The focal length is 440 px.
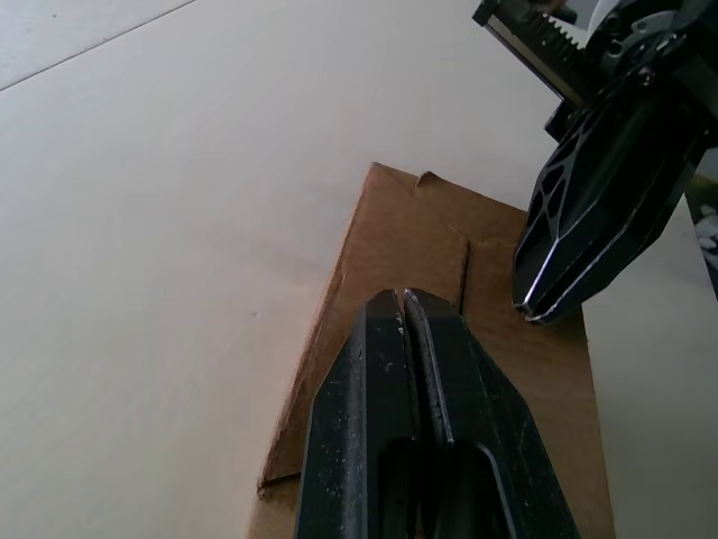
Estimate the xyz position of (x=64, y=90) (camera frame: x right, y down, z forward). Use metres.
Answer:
(-0.147, -0.089, 0.218)

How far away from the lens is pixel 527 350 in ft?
0.357

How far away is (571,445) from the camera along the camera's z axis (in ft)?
0.317

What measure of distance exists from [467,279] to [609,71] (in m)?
0.077

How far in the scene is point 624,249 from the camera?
0.101 metres

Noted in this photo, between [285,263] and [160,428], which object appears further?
[285,263]

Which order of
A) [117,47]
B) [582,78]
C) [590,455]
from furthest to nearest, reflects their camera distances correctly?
[117,47] → [582,78] → [590,455]

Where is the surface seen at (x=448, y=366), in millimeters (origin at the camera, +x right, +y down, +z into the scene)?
(13, 15, 66)

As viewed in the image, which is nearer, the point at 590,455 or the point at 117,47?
the point at 590,455

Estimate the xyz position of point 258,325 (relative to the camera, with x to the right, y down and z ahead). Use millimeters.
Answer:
(-35, 20, 156)

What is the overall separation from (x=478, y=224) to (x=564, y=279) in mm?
34

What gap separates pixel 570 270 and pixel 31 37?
0.293 meters

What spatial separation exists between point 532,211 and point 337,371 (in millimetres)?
81

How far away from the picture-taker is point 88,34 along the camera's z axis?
25.1cm

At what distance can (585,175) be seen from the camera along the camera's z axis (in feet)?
0.354

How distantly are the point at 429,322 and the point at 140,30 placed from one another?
0.920 ft

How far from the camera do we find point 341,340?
96mm

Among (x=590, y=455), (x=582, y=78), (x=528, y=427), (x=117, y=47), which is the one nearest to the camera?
(x=528, y=427)

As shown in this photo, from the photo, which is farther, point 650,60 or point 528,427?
point 650,60

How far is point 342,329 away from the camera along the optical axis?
0.325 ft

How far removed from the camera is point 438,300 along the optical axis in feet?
0.317

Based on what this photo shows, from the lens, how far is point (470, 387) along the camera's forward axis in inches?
2.48

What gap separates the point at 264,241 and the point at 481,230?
91 millimetres
